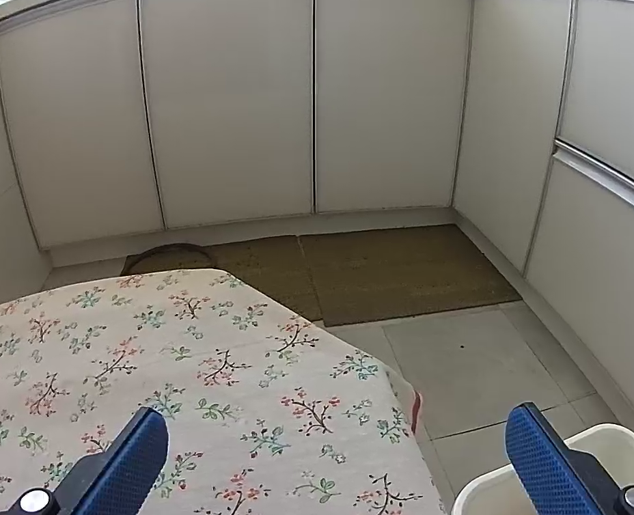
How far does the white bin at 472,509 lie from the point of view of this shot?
28.0 centimetres
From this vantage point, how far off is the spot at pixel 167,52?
83.8 centimetres
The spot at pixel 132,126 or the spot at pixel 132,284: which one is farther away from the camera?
the spot at pixel 132,126
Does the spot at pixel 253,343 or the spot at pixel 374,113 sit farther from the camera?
the spot at pixel 374,113
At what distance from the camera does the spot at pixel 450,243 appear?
114.9 centimetres
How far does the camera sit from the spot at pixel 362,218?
116.9 centimetres
